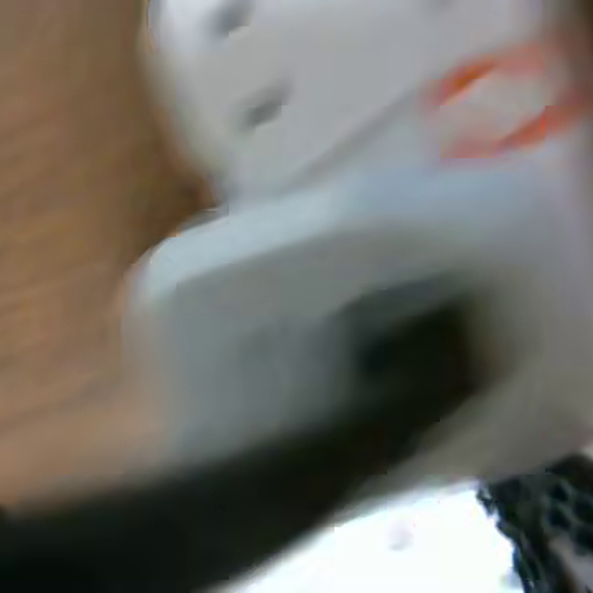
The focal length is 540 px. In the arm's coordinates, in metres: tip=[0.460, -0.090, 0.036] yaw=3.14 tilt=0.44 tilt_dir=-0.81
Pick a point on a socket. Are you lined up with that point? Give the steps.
Socket: pixel (298, 99)
Going straight down, the gripper lands at: (279, 408)
Gap right in the picture ≈ 0.009 m
Gap up in the picture ≈ 0.071 m
Picture right, in the arm's axes = (cos(yaw), sin(yaw)) = (cos(3.14), sin(3.14)) = (-1.000, 0.002)
Picture up, in the arm's axes = (-sin(yaw), cos(yaw)) = (-0.002, -1.000)
Move = gap right * picture right + gap up * picture up = 0.009 * (-1.000, 0.002) + 0.071 * (-0.002, -1.000) = (-0.009, -0.071) m
New position = tip + move = (0.460, -0.090) + (-0.009, -0.071) = (0.451, -0.161) m
Distance to move = sqrt((-0.009)^2 + (-0.071)^2) = 0.072 m
Lined up (within 0.02 m)? 0.072 >= 0.02, so no
